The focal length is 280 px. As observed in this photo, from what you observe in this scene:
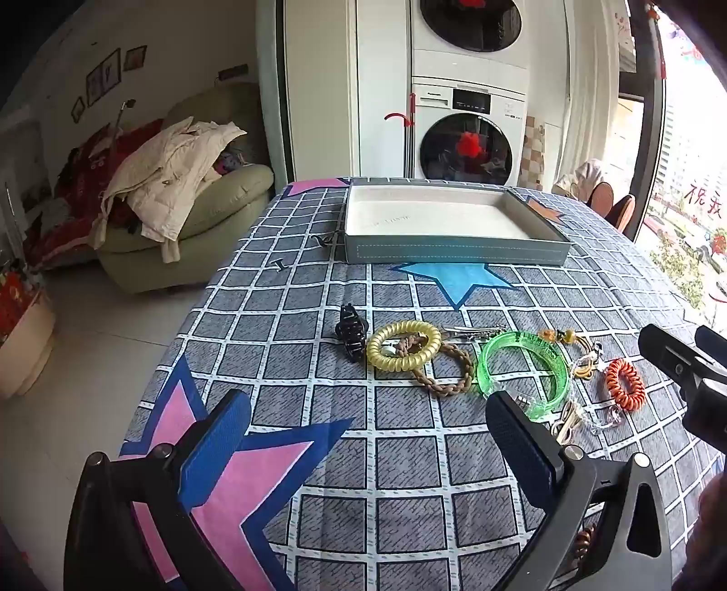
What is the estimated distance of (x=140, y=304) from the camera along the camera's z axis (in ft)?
3.725

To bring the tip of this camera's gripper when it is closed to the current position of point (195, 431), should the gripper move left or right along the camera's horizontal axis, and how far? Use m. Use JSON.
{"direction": "left", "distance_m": 0.054}

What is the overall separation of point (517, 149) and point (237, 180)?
134.1 cm

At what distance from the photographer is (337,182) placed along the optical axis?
1.823 ft

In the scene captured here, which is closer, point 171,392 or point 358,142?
point 171,392

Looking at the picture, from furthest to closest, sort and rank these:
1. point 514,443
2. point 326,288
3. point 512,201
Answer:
point 512,201, point 326,288, point 514,443

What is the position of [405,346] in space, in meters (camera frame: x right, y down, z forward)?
(0.029, 0.026, 0.208)

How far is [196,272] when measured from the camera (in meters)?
1.025

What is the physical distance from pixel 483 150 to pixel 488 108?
23.4cm

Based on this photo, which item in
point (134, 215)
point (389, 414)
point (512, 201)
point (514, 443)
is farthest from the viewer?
point (134, 215)

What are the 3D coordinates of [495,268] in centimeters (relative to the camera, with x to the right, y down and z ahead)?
(15.0, -4.9, 29.9)

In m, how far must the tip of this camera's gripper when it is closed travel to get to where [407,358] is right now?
0.063

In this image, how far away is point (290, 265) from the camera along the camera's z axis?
1.038ft

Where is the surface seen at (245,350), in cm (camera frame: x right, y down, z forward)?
(-10.2, 3.3, 22.0)

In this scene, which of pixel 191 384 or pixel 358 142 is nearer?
pixel 191 384

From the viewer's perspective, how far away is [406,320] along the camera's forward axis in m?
0.225

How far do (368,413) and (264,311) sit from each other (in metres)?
0.145

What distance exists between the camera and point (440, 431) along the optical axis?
16.1cm

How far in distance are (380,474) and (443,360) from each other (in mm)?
99

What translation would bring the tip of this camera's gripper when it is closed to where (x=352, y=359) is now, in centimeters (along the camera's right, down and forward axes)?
(-1.0, 0.2, 7.8)

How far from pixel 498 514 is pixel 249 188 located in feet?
3.559

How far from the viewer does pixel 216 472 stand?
7.0 cm

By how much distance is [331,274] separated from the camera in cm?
29.3

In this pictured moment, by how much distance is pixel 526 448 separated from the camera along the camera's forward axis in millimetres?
67

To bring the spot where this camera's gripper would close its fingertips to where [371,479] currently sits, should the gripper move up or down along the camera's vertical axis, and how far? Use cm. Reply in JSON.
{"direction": "down", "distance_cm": 6.2}

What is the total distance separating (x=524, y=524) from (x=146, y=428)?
0.268 meters

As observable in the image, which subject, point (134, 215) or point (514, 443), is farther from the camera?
point (134, 215)
